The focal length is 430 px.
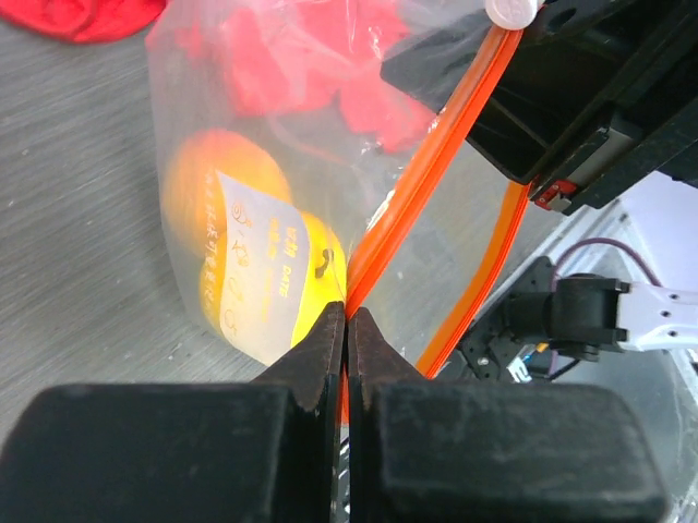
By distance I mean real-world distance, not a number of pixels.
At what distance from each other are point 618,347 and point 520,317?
119 mm

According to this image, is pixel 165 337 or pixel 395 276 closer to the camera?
pixel 165 337

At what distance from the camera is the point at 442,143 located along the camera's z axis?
132 mm

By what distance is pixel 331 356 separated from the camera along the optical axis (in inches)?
3.72

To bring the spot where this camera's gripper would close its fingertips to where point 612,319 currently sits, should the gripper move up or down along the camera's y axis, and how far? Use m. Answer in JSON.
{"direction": "down", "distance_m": 0.039}

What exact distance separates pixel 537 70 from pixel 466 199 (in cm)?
40.3

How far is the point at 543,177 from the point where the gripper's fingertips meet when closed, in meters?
0.094

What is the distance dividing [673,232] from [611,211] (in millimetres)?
93

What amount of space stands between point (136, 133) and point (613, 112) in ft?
1.208

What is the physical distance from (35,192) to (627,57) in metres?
0.392

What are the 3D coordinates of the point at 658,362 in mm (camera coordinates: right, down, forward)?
(511, 164, 700)

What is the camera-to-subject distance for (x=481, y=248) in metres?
0.546

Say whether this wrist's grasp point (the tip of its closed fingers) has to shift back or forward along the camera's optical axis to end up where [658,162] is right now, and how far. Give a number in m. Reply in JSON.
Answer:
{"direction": "back", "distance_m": 0.018}

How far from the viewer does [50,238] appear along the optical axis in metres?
0.336

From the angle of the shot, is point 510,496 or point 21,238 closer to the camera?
point 510,496

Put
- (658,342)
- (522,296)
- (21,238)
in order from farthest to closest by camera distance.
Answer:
(522,296)
(658,342)
(21,238)

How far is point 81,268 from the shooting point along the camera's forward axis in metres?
0.344

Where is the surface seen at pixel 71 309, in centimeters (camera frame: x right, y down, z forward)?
(-22.2, 3.7, 33.8)

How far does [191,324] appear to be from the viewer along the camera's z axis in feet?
1.242

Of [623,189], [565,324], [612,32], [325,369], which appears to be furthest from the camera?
[565,324]

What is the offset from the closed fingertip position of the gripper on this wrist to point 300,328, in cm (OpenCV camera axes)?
(-2.1, 1.4, 5.2)

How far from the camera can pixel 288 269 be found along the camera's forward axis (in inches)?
7.95

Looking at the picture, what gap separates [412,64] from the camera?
6.86 inches

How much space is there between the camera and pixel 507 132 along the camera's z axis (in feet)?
0.578

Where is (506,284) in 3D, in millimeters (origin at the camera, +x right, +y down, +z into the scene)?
(206, 29, 559)

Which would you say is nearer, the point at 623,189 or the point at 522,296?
the point at 623,189

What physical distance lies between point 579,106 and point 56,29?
38.7cm
